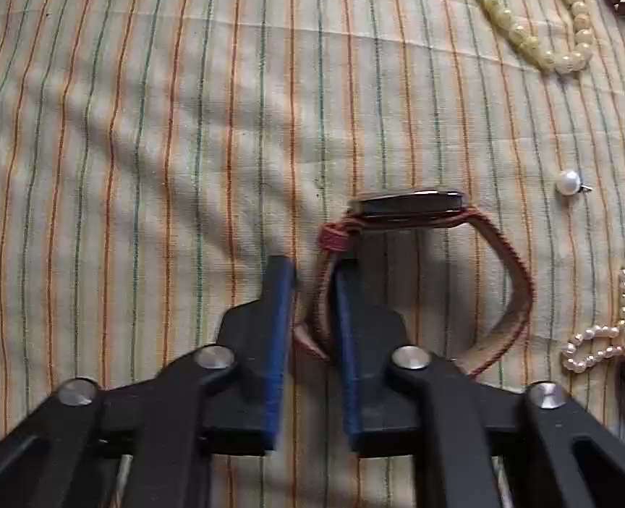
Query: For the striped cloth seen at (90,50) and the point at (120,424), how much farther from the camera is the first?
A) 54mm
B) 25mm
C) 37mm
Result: A)
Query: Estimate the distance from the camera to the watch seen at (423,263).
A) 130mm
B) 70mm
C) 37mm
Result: A)
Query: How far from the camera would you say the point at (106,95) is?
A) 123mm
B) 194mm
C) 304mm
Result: A)
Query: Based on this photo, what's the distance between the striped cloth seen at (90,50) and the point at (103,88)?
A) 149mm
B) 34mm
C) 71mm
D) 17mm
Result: D)
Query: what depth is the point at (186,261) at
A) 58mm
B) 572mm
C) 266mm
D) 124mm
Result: D)
